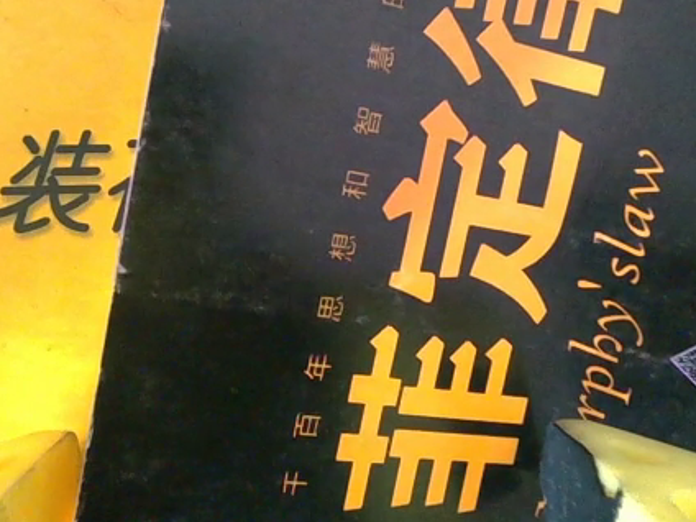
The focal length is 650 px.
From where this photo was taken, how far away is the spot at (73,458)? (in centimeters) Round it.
Depth: 8 cm.
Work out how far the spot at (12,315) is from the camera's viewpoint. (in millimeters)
Maybe 91 mm.
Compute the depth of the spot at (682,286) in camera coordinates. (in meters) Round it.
It's about 0.10 m away.
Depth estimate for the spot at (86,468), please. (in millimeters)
Around 82 mm.
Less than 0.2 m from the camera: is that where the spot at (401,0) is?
yes
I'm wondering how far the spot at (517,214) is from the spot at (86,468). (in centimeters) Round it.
Somewhere around 7 cm.
